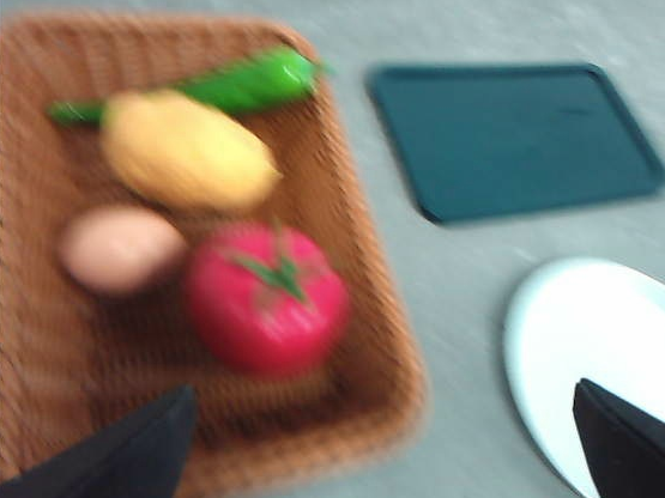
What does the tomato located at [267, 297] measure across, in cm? Approximately 8.2 centimetres.
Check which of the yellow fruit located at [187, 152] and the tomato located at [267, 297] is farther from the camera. The yellow fruit, I'd say.
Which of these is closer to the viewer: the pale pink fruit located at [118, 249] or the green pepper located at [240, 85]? The pale pink fruit is closer.
